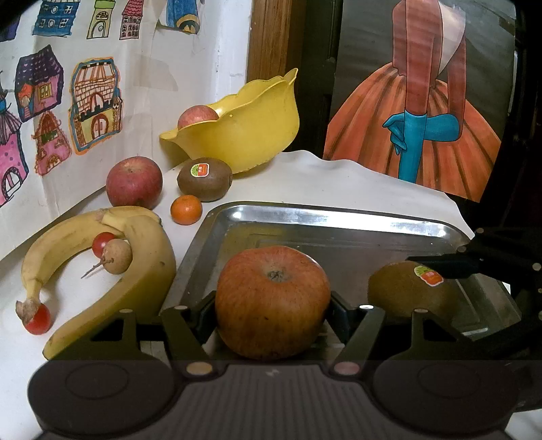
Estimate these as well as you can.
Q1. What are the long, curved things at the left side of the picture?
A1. Bananas

Q2. Need the closer of the white table near (339,179) and the spot at pixel (282,91) to the camera.
A2. the spot at pixel (282,91)

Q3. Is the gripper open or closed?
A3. Partly open, around a round fruit

Q4. is the small orange citrus fruit near (186,210) closer than 50 cm to the camera
(Y/N)
A4. Y

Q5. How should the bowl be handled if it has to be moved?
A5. Steady it so the fruit doesn't roll out

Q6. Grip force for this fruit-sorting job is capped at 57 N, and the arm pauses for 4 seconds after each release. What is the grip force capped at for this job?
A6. 57 N

